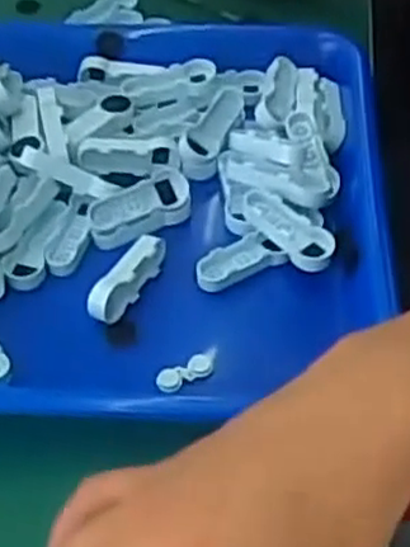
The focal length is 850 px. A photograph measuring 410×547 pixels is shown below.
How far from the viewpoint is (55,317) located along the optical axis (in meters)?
0.380

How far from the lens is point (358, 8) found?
538 millimetres

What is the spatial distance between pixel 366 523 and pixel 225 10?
356 millimetres

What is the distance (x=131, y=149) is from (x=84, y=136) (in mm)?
24

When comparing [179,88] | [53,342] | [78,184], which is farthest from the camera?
[179,88]

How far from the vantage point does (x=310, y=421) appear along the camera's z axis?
0.250 meters

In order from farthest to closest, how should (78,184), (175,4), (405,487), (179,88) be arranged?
1. (175,4)
2. (179,88)
3. (78,184)
4. (405,487)

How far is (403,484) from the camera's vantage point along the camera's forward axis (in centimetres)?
24.5

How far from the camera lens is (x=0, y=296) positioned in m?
0.384

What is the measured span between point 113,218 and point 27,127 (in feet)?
0.239

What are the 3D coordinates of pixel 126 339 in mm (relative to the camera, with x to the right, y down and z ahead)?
(-35, 29, 373)

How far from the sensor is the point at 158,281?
0.394 meters

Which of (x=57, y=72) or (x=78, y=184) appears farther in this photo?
(x=57, y=72)

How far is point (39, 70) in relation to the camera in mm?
471

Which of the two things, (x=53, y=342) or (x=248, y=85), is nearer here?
(x=53, y=342)

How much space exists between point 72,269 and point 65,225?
0.075ft

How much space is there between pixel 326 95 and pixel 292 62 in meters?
0.032

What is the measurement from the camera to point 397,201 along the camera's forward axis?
70.7 centimetres

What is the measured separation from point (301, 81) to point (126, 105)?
0.303ft

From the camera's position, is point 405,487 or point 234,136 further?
point 234,136

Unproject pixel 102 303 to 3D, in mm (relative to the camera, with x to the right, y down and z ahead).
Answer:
(-45, 13, 370)

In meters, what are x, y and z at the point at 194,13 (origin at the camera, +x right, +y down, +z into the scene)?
(-0.007, -0.155, 0.531)

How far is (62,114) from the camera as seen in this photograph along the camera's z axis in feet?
1.429
